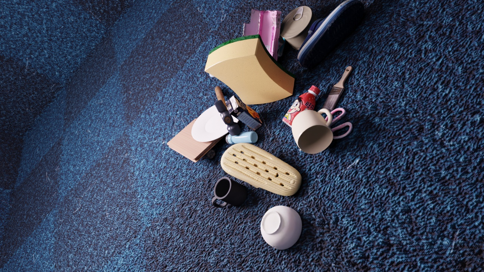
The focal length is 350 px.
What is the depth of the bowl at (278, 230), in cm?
91.1
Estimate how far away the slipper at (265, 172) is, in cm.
102.4
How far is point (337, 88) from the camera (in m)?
0.999
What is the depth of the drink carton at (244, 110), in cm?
114.3
